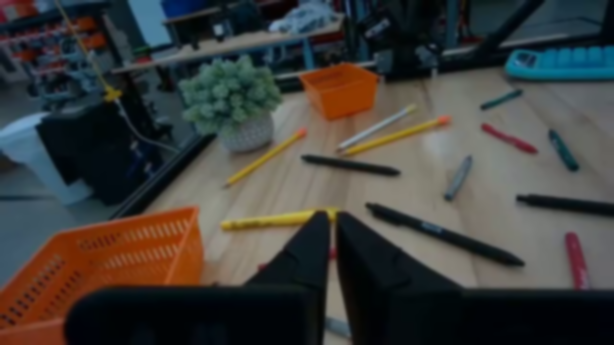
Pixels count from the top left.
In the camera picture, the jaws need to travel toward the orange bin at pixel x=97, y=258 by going down.
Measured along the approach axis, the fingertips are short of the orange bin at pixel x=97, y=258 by 16.6 cm.
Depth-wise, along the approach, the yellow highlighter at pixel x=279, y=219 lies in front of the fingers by 20.1 cm.
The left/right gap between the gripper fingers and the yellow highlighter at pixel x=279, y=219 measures 4.2 cm to the left.
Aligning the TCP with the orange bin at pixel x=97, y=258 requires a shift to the left.
